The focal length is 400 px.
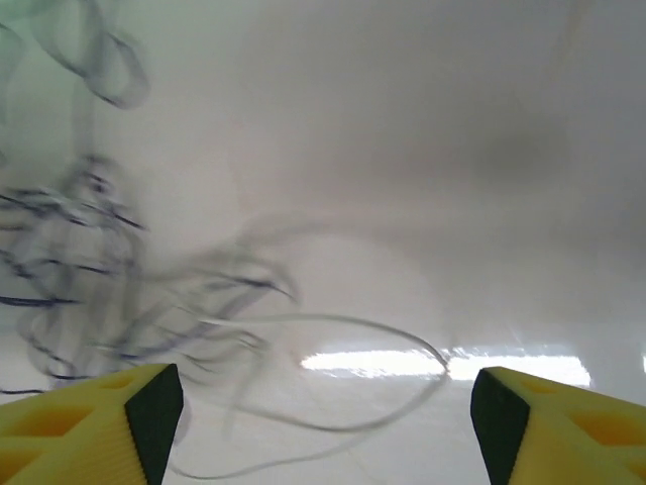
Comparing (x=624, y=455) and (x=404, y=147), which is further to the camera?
(x=404, y=147)

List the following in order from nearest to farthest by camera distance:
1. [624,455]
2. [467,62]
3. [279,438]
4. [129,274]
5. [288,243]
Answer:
[624,455], [467,62], [288,243], [279,438], [129,274]

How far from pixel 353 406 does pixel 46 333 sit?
0.706 ft

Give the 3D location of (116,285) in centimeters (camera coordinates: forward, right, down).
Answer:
(22.1, -11.5, 2.4)

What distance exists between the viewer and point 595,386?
0.422 feet

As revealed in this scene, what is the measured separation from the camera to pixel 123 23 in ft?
0.609

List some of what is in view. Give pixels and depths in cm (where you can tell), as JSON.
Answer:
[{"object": "dark cables", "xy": [90, 263]}, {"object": "table", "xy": [455, 152], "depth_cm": 13.4}, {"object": "whitish cable", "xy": [383, 328]}]

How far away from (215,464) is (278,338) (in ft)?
0.296

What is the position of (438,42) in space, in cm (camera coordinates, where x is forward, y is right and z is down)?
(13.1, 3.9, -6.6)

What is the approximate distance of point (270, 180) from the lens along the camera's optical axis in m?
0.167

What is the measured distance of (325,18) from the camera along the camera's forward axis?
14.5cm

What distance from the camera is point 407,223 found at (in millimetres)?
146

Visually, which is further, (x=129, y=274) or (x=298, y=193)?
(x=129, y=274)

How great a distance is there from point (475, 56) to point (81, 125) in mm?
197

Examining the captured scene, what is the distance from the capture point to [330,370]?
0.171 meters

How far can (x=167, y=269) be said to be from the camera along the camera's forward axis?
0.202m

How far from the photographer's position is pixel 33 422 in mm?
68

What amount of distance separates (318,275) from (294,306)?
0.019m
